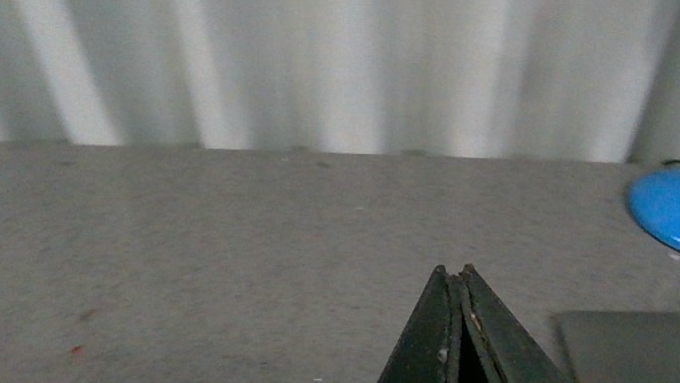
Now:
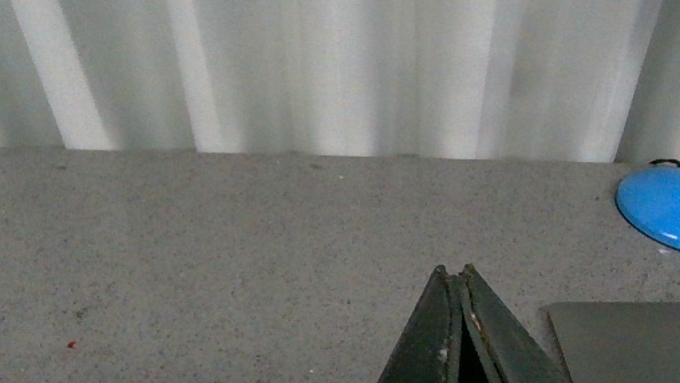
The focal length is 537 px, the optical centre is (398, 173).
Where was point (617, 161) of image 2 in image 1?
[629, 162]
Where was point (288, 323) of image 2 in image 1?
[294, 329]
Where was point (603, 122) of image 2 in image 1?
[615, 122]
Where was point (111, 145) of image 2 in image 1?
[116, 140]
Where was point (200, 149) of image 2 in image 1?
[205, 145]
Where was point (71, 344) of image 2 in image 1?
[77, 349]
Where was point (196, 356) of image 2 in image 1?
[201, 363]
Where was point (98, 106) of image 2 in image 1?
[102, 101]
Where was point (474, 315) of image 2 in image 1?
on the gripper
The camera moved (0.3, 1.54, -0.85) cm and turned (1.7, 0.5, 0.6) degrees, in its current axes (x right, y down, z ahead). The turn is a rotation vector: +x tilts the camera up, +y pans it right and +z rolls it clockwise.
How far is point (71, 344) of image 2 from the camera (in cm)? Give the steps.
Same point in image 1: (77, 349)
Lens distortion: small
Without the rotation = (77, 349) rotated by (-1.7, -0.5, -0.6) degrees = (69, 371)
Disparity in y = 371 - 344 = 27 px
Pixels from centre = 371 - 173 = 198 px
Depth = (focal length * move down - pixels from centre * move ahead) / disparity = (537 * 1.54 - 198 * (-0.85)) / 27 = (826.98 - (-168.3)) / 27 = 995.28 / 27 = 36.9 cm
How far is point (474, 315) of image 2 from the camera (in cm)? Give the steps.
Same point in image 1: it moves with the camera, so can't triangulate
Depth by eye: about 8.2 cm
